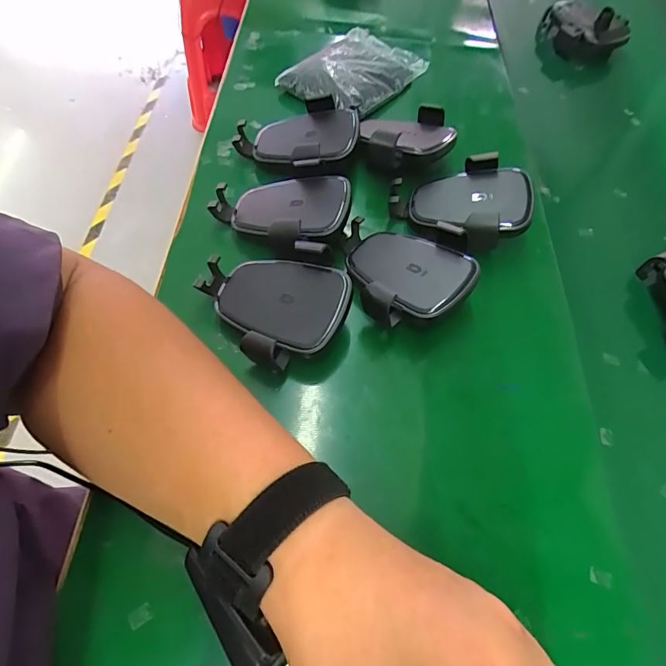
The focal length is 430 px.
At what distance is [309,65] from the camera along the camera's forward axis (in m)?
0.483

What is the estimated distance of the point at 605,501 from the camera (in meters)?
0.292

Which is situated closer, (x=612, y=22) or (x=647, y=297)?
(x=647, y=297)

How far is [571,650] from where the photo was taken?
0.809 ft

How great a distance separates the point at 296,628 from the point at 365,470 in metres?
0.130

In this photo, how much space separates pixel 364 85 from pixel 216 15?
45.16 inches

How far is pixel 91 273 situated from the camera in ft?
0.824

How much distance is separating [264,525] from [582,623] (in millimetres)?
211

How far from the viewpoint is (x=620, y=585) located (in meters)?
0.264

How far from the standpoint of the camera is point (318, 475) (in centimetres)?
20.4

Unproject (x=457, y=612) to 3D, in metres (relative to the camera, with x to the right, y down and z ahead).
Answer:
(0.047, 0.107, 0.165)

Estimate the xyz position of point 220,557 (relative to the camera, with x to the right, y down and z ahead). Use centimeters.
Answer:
(-4.8, 9.5, 18.2)

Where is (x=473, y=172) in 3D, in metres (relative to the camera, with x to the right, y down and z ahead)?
(0.129, -0.147, 0.395)

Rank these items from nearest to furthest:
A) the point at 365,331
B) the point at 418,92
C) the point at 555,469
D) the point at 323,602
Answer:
the point at 323,602 < the point at 555,469 < the point at 365,331 < the point at 418,92

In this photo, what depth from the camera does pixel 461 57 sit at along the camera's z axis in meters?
0.536

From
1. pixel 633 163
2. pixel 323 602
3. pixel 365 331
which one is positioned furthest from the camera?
pixel 633 163

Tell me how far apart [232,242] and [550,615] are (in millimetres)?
364

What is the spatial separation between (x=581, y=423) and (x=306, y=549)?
240 mm

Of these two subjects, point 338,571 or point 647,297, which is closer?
point 338,571

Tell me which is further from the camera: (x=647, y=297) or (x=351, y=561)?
(x=647, y=297)

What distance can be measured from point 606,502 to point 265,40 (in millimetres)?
599

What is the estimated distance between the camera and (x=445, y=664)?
15.0cm

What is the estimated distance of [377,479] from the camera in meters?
0.287
